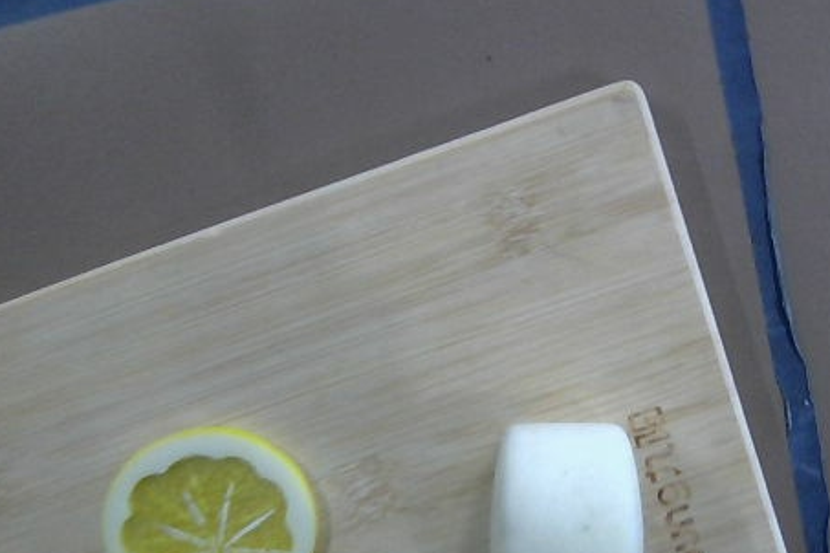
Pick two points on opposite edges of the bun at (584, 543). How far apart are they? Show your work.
Physical span ≈ 3.7 cm
Edge pixels: (490, 543), (644, 543)
Span in pixels = 644 − 490 = 154 px
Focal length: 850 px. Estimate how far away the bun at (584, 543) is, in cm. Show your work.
Depth = focal length × physical span ÷ span in pixels = 850 × 3.7 ÷ 154 = 20.4 cm
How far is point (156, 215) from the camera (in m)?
0.239
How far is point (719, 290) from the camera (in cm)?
24.8
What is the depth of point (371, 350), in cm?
23.5
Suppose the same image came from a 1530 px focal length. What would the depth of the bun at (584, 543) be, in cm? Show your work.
Depth = focal length × physical span ÷ span in pixels = 1530 × 3.7 ÷ 154 = 36.8 cm
